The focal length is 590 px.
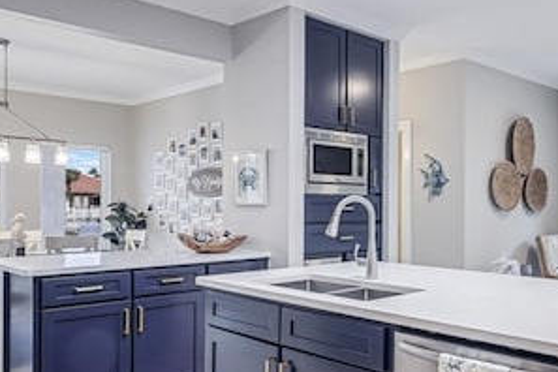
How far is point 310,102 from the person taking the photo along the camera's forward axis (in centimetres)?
414

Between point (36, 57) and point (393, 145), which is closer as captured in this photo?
point (393, 145)

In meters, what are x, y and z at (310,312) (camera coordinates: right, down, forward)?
(0.12, 0.46, 2.11)

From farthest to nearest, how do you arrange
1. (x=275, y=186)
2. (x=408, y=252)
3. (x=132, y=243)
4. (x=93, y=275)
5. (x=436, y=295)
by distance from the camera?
(x=132, y=243)
(x=408, y=252)
(x=275, y=186)
(x=93, y=275)
(x=436, y=295)

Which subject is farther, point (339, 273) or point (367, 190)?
point (367, 190)

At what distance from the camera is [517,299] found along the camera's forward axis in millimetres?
1988

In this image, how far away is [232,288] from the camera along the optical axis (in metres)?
2.51

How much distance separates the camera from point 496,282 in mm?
2419

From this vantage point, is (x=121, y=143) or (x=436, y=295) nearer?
(x=436, y=295)

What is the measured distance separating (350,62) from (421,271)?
205 cm

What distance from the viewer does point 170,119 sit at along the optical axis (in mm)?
7690

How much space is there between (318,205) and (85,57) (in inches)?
122

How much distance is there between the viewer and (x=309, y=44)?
13.6 ft

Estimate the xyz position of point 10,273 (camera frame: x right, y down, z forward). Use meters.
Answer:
(-1.44, 0.49, 3.44)

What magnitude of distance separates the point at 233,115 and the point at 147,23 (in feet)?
2.77

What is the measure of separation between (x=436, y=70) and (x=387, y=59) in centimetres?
114

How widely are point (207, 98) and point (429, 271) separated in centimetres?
477

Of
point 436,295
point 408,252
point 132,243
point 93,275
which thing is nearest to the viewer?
point 436,295

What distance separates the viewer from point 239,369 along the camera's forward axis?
246 centimetres

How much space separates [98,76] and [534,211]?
16.3 ft

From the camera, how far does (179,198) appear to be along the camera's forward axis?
7.44 meters

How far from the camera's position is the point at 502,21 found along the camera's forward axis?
4.40 metres

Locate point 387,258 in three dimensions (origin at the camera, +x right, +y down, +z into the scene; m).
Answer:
(0.91, 0.60, 4.77)
